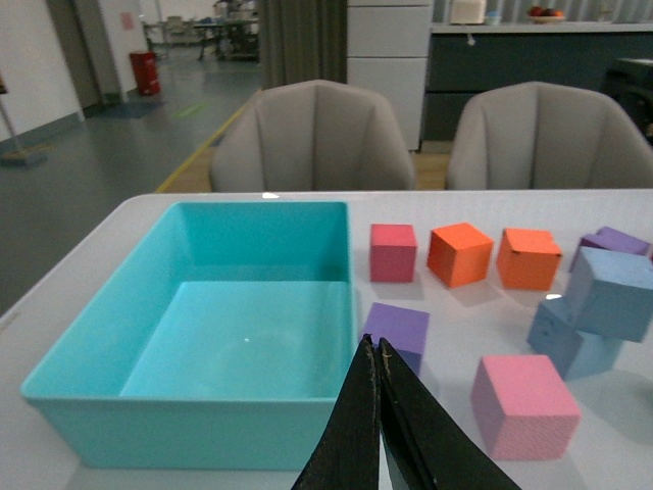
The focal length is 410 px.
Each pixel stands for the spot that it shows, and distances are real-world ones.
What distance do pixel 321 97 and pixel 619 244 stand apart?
72.8 cm

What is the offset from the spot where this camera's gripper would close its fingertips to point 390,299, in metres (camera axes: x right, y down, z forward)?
(0.074, 0.041, 0.427)

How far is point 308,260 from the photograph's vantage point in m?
0.58

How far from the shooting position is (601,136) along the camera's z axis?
94.7cm

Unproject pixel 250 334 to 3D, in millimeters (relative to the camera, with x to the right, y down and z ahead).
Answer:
(-89, 97, 477)

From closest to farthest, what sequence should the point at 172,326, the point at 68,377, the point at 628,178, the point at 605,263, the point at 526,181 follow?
the point at 68,377 → the point at 605,263 → the point at 172,326 → the point at 628,178 → the point at 526,181

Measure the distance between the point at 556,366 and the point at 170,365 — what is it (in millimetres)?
403

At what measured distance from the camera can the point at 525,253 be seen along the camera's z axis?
507mm

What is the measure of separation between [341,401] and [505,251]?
0.52 m

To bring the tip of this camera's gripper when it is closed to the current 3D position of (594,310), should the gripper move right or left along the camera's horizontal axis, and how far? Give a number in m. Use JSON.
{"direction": "right", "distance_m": 0.235}

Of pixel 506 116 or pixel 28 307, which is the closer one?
pixel 28 307

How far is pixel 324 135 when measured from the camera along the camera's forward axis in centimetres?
100.9

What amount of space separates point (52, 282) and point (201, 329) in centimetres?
26.5

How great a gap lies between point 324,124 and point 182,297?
0.63m

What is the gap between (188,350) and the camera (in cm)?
45.6

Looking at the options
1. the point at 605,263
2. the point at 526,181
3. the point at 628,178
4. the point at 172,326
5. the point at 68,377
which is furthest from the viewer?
the point at 526,181

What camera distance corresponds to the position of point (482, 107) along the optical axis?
3.247ft

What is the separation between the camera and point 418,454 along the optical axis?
6.4 centimetres

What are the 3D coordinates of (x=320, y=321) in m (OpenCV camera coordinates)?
(-0.006, 0.085, 0.494)

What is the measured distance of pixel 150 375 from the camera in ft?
1.40

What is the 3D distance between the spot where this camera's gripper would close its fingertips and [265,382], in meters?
0.34

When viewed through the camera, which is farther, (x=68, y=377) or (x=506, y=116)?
(x=506, y=116)

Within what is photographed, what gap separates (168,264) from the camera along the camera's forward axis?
524 mm

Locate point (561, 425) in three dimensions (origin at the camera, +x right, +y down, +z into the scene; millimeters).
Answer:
(181, 134, 310)

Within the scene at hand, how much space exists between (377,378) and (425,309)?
44.8cm

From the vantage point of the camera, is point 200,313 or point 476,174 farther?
point 476,174

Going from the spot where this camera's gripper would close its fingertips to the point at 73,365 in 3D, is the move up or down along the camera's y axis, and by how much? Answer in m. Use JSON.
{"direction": "down", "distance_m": 0.073}
